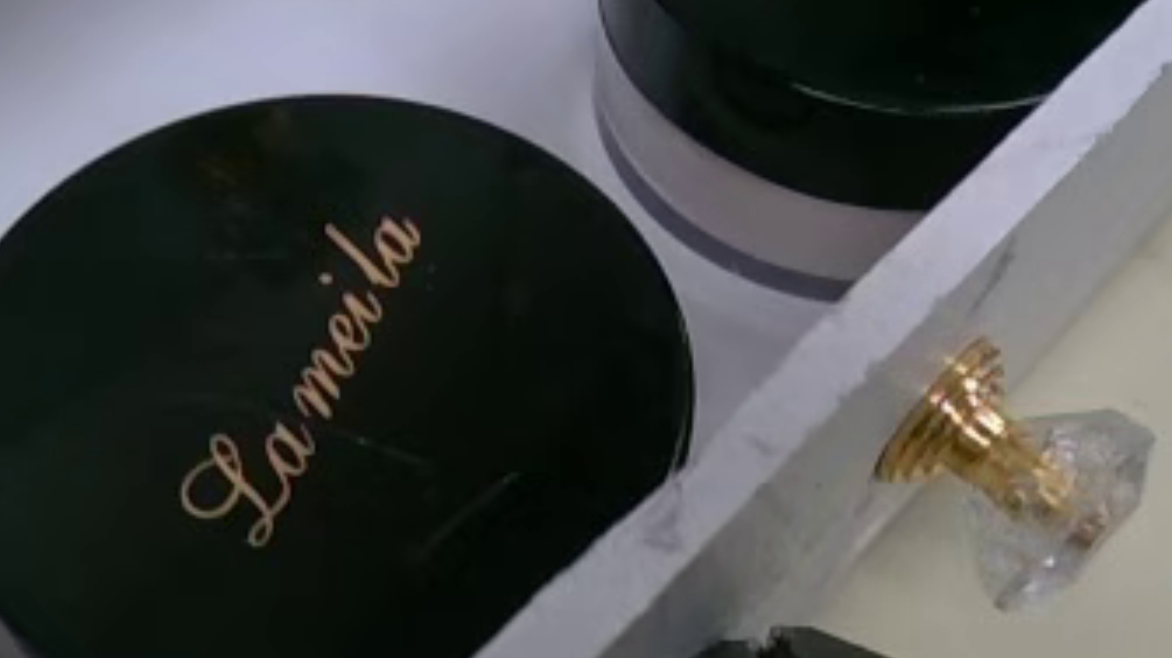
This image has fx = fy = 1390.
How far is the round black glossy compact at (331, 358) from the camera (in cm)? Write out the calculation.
Physical size ≈ 5.1 cm
Edges: (25, 644), (547, 158)
Apparent size = √((547 − 25)² + (644 − 158)²) = 713 px
Depth = focal length × physical size ÷ apparent size = 1390 × 5.1 ÷ 713 = 9.9 cm
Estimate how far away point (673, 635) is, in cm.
8.3
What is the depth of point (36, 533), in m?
0.089
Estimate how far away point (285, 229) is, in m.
0.102
